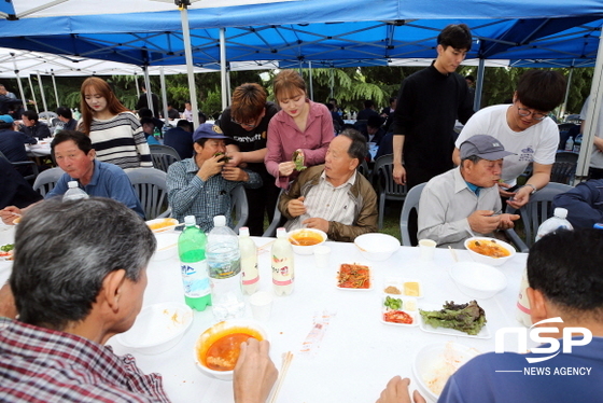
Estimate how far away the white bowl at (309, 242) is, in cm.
208.8
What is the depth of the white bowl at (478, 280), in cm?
162.4
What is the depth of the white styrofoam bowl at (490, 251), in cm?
180.5
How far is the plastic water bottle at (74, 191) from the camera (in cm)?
230.1
